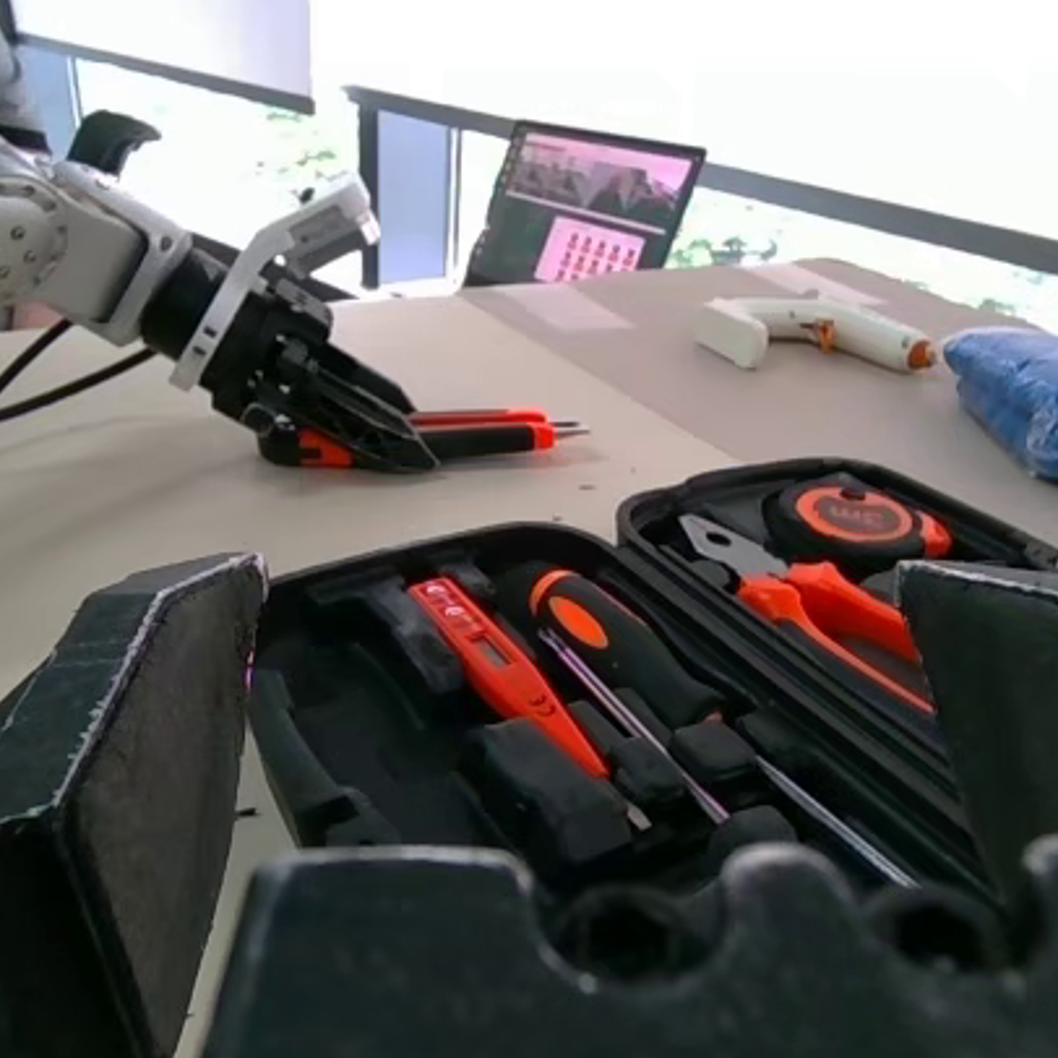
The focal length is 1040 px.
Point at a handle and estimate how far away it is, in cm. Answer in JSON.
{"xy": [569, 603], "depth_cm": 34.0}
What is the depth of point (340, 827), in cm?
23.5
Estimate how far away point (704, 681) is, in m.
0.313
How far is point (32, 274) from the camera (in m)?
0.387
